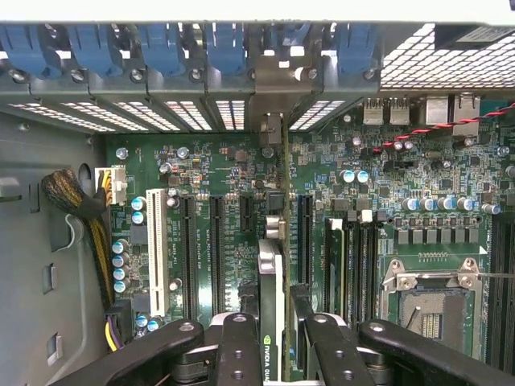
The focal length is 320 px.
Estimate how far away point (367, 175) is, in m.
0.22
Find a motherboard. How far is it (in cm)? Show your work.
Location: (383, 232)
Endpoints: (113, 265), (491, 232)
Span in pixels = sqrt((491 - 113)**2 + (265 - 232)**2) = 379 px
Real span ~ 27.2 cm
Depth = focal length * real span / span in pixels = 320 * 27.2 / 379 = 23.0 cm
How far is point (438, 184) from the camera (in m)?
0.23
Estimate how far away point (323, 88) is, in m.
0.11
